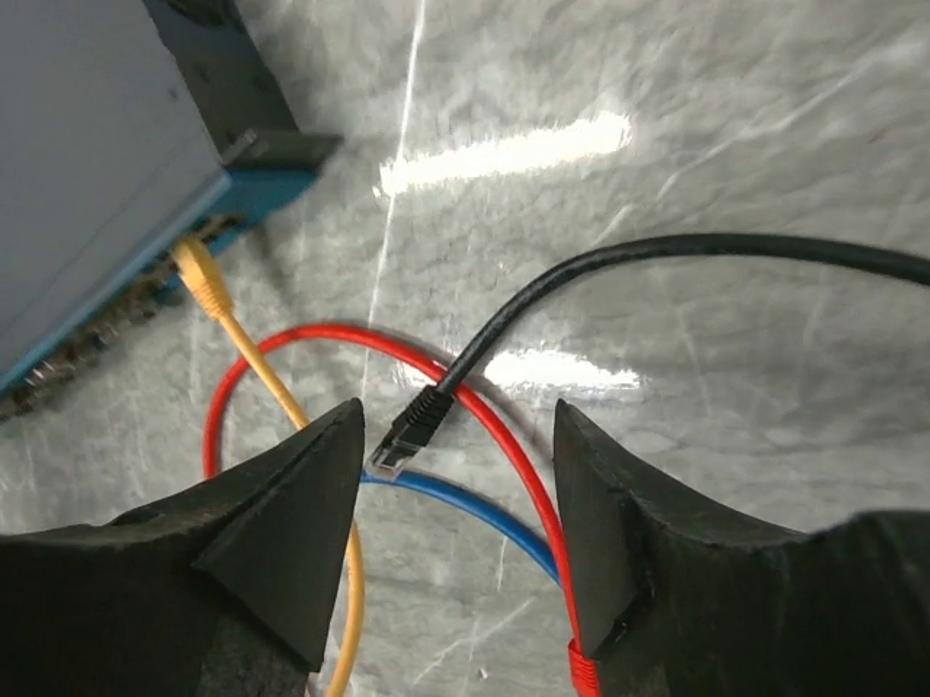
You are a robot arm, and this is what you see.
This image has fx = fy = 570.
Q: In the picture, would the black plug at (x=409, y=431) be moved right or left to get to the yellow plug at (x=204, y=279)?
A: left
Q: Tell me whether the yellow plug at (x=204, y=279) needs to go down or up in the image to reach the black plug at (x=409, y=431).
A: down
